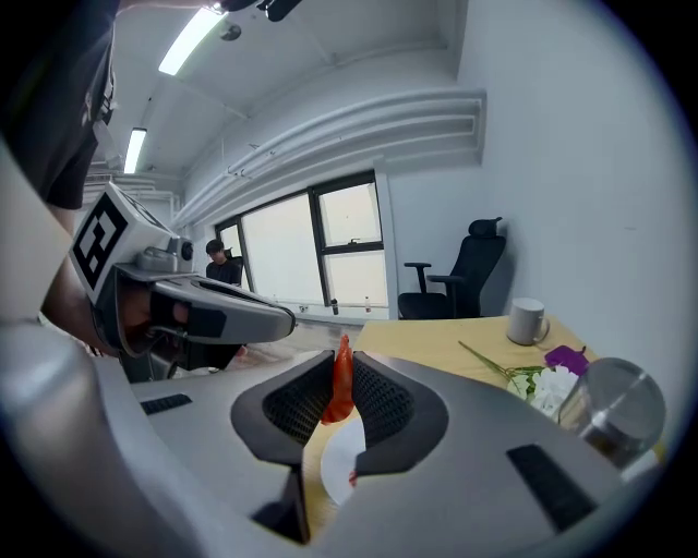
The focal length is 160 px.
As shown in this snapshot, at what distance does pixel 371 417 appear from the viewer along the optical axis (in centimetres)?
7.4

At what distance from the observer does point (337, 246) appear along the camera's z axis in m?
2.176

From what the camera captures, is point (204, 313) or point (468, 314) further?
point (468, 314)

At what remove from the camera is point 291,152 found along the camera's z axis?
4.747 feet

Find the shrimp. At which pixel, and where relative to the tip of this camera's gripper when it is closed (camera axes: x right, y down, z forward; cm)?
(340, 385), offset (0.5, 2.0, -1.2)

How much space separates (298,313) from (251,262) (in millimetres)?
1458

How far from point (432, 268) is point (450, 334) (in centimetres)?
132.6

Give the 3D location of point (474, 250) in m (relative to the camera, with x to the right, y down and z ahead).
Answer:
(1.063, -0.179, 1.121)

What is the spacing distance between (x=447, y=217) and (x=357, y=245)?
3.591 feet

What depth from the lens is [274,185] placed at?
200.9cm

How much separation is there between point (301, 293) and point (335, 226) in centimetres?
119.0

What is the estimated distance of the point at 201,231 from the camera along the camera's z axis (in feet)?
9.528

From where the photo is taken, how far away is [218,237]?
10.240 feet

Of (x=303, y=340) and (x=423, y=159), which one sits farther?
(x=303, y=340)

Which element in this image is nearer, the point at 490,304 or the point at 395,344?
the point at 395,344

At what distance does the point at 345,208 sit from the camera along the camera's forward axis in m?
2.035

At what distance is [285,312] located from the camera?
0.127 meters

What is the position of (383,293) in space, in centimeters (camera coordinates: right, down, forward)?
(51.8, 28.1, 210.3)
